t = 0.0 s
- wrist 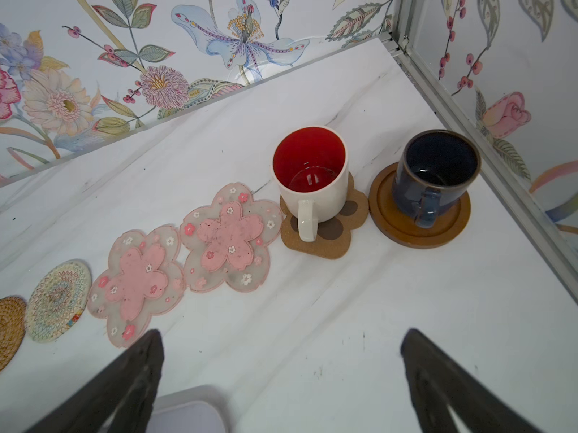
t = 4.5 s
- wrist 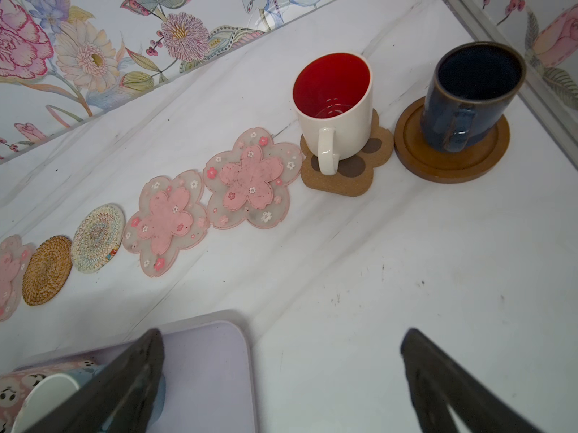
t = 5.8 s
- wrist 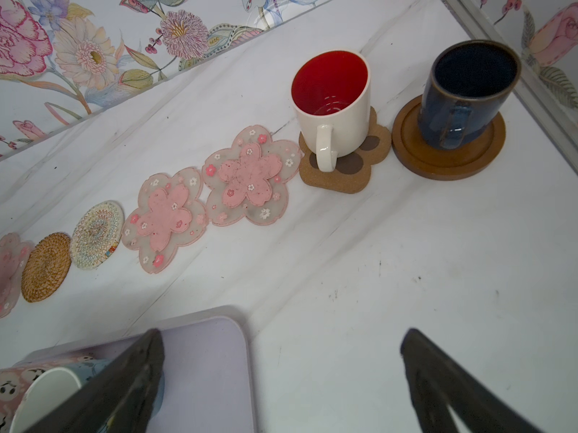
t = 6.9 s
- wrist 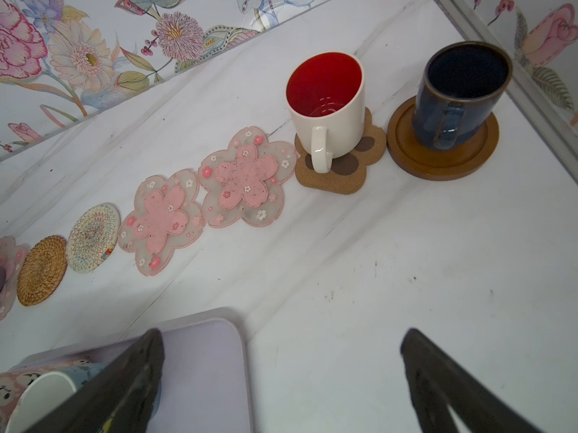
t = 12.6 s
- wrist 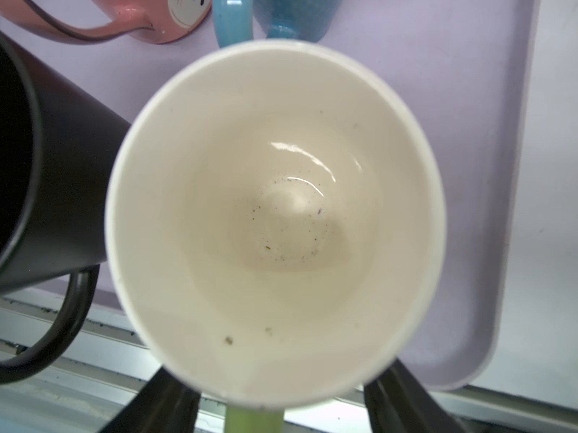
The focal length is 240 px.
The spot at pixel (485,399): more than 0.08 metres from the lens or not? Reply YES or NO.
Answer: YES
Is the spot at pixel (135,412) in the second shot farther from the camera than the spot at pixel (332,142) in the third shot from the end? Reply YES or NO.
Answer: NO
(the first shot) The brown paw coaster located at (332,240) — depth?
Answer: approximately 0.303 metres
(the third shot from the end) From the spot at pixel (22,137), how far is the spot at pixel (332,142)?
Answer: approximately 0.780 metres
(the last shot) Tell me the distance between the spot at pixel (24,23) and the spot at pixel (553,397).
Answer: approximately 0.307 metres
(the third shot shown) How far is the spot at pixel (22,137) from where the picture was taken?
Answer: approximately 0.565 metres
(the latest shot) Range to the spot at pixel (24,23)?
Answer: approximately 0.085 metres
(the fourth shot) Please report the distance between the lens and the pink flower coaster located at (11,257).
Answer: approximately 0.420 metres
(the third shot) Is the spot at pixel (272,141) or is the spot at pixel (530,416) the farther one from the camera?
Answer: the spot at pixel (272,141)
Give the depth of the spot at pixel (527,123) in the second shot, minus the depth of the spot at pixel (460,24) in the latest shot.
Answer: 0.114 metres
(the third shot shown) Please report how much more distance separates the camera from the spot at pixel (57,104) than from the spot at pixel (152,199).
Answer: approximately 0.135 metres
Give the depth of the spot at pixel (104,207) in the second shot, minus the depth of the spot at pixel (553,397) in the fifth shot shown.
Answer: 0.252 metres
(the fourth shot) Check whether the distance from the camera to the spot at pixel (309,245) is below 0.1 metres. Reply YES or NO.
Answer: NO
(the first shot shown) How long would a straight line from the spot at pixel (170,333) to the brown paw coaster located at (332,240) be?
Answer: approximately 0.230 metres
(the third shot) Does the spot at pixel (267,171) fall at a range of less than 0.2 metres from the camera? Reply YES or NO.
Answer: NO
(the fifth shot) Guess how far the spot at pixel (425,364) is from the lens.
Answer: approximately 0.152 metres
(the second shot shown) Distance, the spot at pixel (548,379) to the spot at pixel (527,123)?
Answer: approximately 0.226 metres
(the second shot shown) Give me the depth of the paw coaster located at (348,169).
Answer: approximately 0.299 metres
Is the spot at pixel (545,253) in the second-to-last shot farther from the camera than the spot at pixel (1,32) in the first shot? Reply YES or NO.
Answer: NO
